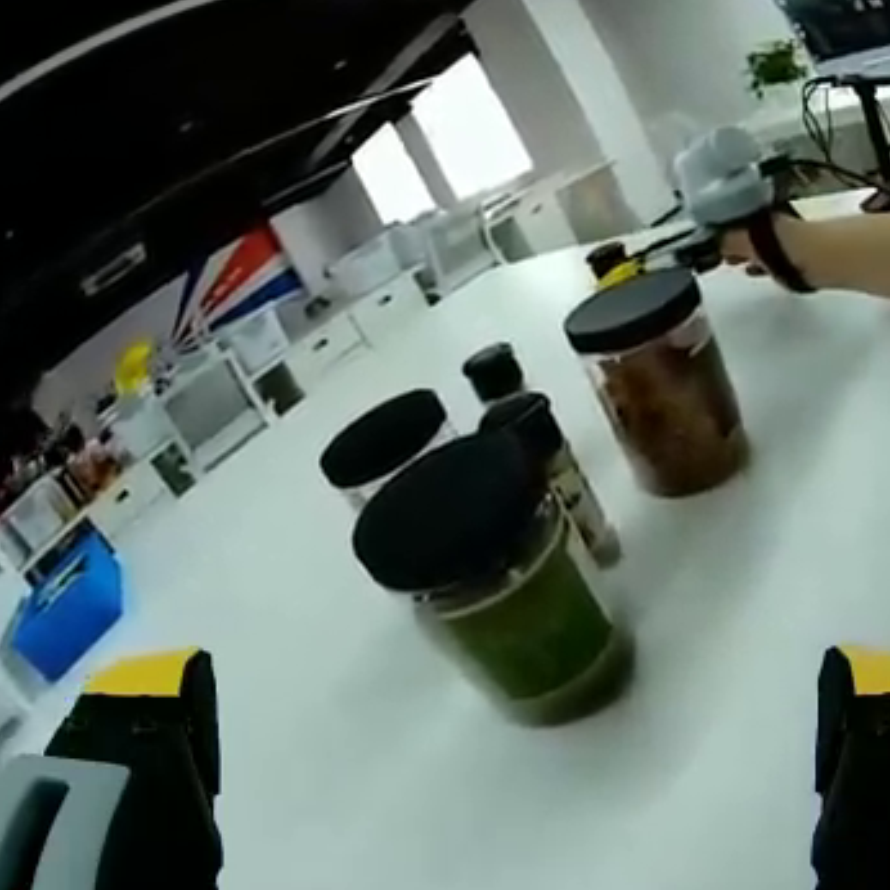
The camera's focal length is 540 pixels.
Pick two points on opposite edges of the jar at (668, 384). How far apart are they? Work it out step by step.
True span ≈ 7.5 cm
Edge pixels: (605, 409), (722, 363)
Apparent span = sqrt((722 - 605)^2 + (409 - 363)^2) = 126 px
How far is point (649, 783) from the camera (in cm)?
17.8
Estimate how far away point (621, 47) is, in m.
4.51
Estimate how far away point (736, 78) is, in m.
3.93
